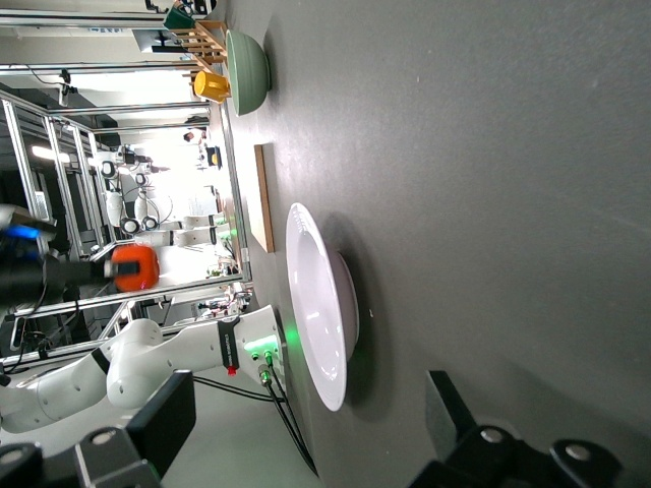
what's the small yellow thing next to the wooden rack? it looks like a yellow mug.
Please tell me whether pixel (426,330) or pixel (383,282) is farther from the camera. Pixel (383,282)
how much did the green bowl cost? i can't tell what the green bowl cost from a photo.
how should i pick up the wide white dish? grip it gently by the rim and keep it level
